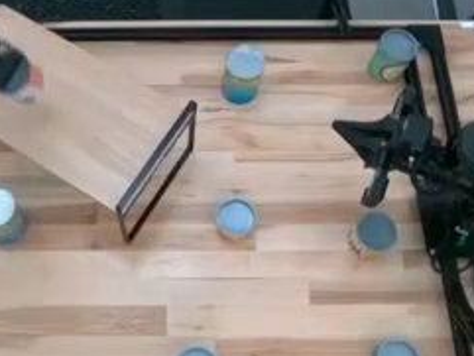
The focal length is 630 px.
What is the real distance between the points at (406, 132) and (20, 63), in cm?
50.6
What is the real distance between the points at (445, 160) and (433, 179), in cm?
3.3
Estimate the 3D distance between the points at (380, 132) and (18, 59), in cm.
51.6
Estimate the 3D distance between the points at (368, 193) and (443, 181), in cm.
11.3
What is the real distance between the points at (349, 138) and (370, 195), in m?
0.10
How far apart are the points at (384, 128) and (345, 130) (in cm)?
5.4
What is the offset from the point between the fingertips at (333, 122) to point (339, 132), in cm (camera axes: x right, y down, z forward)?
0.7, 1.4, -0.6
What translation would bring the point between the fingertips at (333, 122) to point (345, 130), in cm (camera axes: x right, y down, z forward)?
1.3, 1.1, -1.4
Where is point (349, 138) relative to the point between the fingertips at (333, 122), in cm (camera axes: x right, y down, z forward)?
1.9, 2.3, -1.4
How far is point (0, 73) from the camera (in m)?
0.76
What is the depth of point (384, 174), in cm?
85.3
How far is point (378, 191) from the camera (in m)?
0.84
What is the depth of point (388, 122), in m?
0.89
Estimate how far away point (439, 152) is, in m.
0.86
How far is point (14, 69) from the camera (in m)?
0.77
